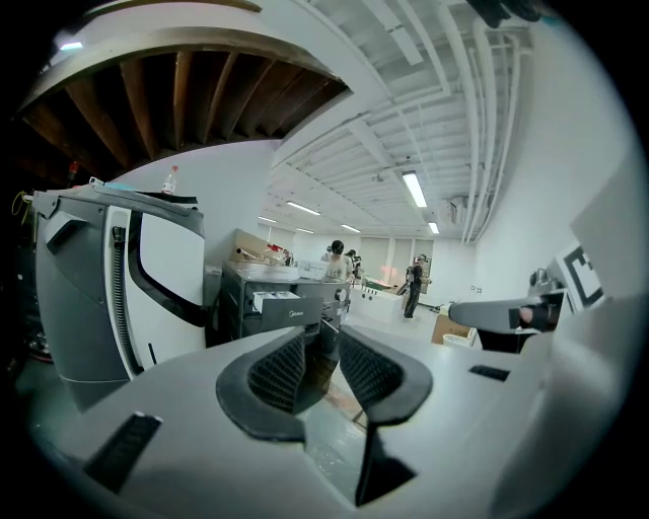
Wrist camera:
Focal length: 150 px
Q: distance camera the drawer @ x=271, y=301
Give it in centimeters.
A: About 37.3 centimeters.
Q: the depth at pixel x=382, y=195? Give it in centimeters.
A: About 314.5 centimeters.
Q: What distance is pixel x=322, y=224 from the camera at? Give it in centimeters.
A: About 532.3 centimeters.
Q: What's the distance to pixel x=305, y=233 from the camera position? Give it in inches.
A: About 218.6 inches.
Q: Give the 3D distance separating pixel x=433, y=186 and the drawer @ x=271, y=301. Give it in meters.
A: About 3.216 meters.
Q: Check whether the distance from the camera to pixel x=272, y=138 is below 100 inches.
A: Yes.
